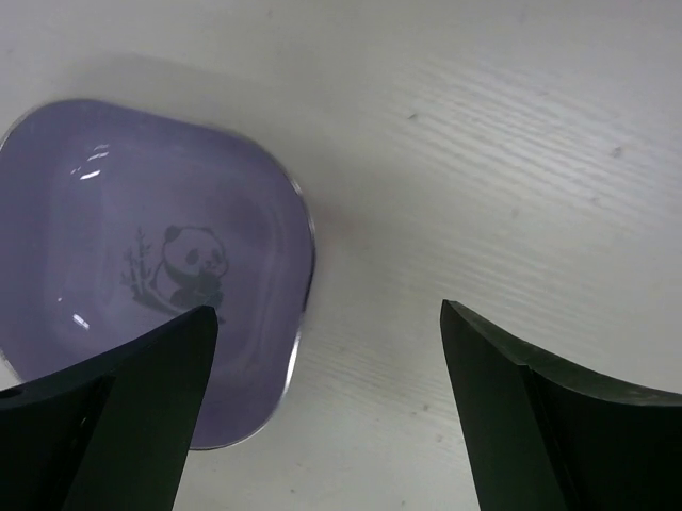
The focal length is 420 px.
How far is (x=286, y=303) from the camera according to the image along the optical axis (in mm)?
208

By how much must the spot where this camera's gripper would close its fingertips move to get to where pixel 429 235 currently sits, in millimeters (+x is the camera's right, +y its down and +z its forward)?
(45, -30, 42)

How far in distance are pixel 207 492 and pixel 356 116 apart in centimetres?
22.1

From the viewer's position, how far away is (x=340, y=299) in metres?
0.204

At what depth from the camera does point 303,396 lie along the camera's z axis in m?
0.217

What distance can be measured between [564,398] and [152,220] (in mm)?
196

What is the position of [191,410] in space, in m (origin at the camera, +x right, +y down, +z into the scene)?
(-0.045, 0.045, 0.124)

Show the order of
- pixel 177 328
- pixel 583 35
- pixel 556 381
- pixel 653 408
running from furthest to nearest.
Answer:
pixel 583 35 > pixel 177 328 > pixel 556 381 > pixel 653 408

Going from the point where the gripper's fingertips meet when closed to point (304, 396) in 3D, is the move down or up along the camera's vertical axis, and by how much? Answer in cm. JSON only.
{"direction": "down", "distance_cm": 5.2}

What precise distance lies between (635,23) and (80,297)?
0.937 feet

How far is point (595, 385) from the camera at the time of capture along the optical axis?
7.3 cm

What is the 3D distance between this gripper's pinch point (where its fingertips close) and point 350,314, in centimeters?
5.7

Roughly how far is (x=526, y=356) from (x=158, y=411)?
0.289 ft

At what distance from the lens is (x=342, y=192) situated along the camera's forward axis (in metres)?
0.193

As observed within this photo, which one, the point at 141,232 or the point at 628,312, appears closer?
the point at 628,312

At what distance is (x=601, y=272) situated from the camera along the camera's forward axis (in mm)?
185

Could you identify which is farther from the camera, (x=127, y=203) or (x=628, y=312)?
(x=127, y=203)

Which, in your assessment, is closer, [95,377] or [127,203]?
[95,377]

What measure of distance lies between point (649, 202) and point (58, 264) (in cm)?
28.6

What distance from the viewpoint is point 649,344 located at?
188 millimetres

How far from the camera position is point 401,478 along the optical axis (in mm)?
220

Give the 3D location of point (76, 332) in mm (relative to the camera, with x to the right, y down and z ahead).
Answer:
(-146, 41, 228)

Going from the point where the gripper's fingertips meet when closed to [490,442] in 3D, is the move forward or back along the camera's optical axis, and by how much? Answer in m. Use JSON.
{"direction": "back", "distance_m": 0.048}

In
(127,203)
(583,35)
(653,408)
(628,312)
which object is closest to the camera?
(653,408)

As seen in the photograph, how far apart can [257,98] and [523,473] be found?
0.568 feet

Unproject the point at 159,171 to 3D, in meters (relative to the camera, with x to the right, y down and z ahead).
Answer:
(-0.089, -0.042, 0.202)

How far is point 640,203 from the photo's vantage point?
0.177m
